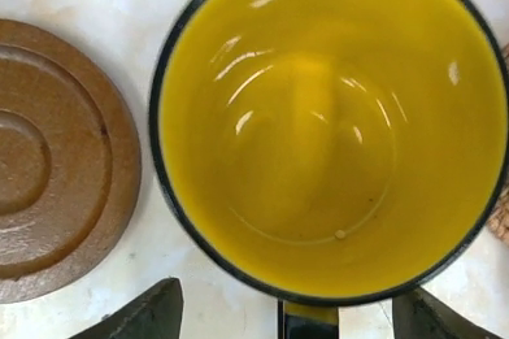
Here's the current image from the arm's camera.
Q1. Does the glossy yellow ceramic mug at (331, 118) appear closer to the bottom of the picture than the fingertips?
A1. no

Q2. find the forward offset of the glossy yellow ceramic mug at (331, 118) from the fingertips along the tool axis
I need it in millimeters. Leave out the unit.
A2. 77

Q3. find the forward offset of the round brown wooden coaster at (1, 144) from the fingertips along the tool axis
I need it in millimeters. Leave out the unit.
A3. 70

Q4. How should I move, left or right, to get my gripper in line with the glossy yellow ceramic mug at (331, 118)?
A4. right

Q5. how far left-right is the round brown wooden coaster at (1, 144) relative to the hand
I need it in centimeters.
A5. left by 11.2

